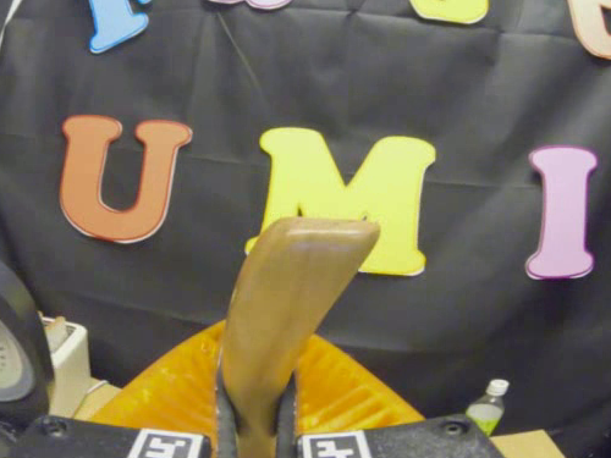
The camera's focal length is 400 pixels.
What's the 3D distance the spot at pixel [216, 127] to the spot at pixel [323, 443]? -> Straight line: 76.2 centimeters.
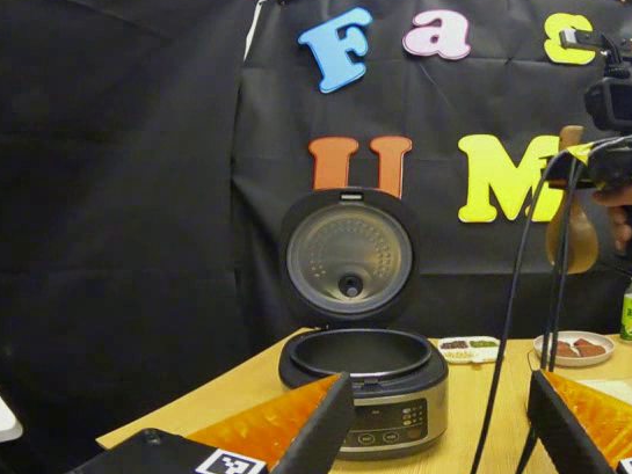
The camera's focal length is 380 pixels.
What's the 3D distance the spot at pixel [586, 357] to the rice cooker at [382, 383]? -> Straight line: 53.7 centimeters.
